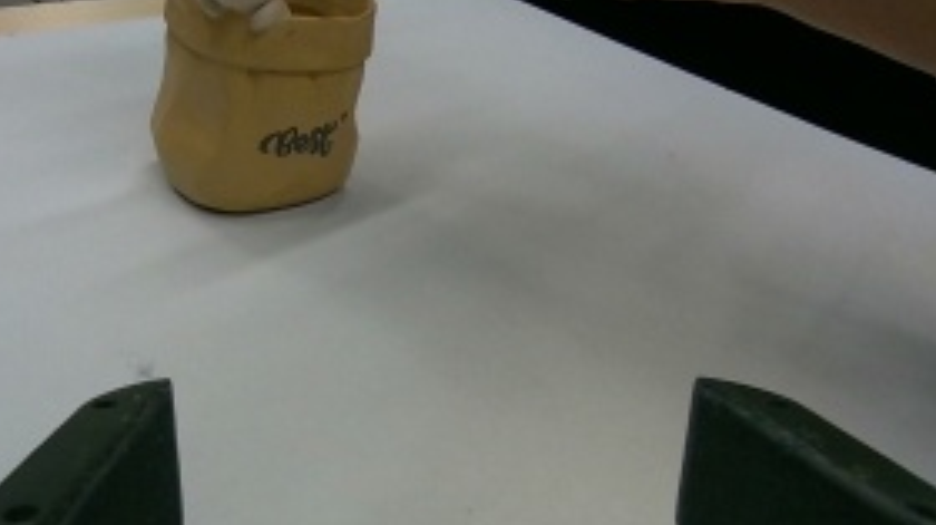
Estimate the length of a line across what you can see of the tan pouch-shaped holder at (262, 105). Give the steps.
True span ≈ 7.4 cm
Opposite edges: (163, 77), (355, 99)
Span in the image = √((355 − 163)² + (99 − 77)²) = 193 px
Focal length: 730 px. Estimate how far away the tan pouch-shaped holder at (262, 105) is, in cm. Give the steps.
Distance from the camera = focal length × true span / span in the image = 730 × 7.4 / 193 = 28.0 cm
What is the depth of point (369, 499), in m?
0.20
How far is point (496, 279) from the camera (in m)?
0.29
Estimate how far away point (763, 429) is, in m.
0.08
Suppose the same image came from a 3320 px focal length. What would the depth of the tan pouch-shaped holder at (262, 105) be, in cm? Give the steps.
Distance from the camera = focal length × true span / span in the image = 3320 × 7.4 / 193 = 127.3 cm
